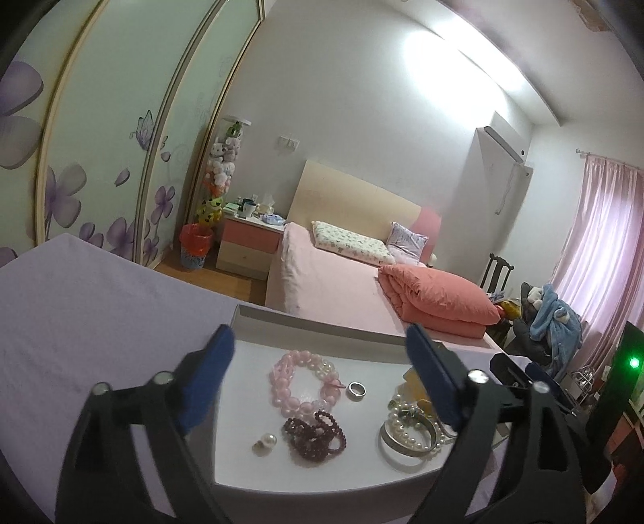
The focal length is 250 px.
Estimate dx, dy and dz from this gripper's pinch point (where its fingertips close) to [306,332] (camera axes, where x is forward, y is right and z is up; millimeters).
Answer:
(167, -18, -51)

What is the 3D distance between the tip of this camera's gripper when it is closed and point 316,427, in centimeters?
12.5

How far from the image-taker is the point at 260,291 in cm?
180.7

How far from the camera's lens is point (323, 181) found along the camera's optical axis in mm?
2011

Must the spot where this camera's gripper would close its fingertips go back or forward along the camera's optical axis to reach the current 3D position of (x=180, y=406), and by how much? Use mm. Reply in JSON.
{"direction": "back", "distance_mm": 69}

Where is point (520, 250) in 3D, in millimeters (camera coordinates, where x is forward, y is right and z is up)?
(2264, 2398, 154)

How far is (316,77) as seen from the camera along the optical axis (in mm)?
1706

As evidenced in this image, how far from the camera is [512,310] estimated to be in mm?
1802

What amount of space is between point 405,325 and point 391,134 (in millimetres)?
1712

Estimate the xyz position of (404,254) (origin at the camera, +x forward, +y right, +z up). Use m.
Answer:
(2.145, 0.749, 0.079)

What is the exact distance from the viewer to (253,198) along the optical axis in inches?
79.61

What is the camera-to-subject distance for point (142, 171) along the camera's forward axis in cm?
99.9

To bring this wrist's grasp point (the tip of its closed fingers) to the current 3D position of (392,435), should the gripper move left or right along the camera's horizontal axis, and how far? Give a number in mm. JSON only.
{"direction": "right", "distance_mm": 73}

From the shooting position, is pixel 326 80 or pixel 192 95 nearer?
pixel 192 95

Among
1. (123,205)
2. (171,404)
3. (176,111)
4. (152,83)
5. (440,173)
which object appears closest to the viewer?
(171,404)

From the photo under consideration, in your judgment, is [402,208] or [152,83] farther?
[402,208]

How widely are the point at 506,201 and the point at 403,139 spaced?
1.686 m

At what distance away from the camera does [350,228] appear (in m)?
2.173

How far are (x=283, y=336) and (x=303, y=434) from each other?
5.05 inches

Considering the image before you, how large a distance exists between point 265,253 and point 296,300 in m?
0.920

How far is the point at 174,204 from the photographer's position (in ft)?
5.255

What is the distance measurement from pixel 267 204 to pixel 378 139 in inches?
45.32

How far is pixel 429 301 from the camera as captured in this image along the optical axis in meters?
1.131

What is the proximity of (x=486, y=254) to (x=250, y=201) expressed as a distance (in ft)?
9.254

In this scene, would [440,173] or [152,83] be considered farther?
[440,173]

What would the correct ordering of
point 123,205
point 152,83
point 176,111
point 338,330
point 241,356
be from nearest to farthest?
point 241,356 → point 338,330 → point 152,83 → point 123,205 → point 176,111

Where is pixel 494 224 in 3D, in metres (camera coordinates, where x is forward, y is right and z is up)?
(2.520, 2.163, 0.477)
